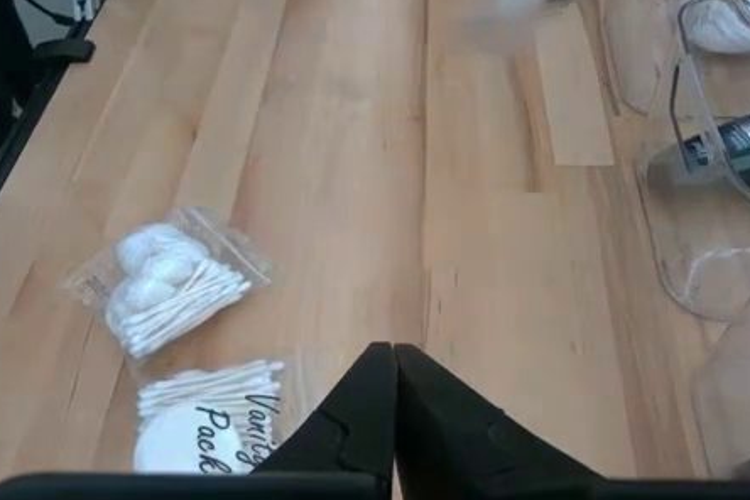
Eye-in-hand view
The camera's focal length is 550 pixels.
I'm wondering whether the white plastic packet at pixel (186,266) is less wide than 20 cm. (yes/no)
Yes
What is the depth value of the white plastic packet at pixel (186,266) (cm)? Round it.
34
